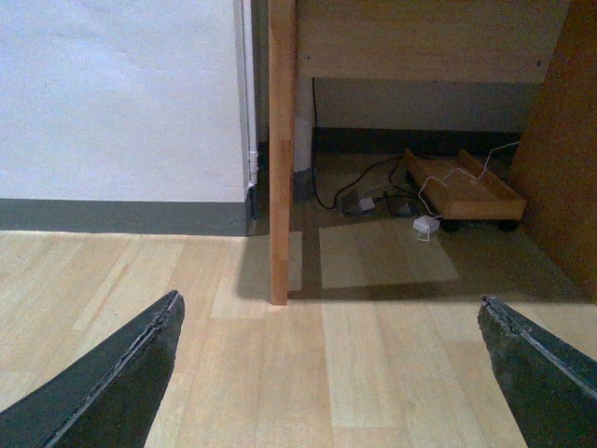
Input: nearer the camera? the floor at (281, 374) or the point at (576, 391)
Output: point at (576, 391)
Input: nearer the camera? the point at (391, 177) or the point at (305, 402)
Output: point at (305, 402)
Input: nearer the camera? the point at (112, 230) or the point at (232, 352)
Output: point at (232, 352)
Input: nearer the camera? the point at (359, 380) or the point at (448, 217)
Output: point at (359, 380)
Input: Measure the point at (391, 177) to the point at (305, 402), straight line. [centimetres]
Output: 101.6
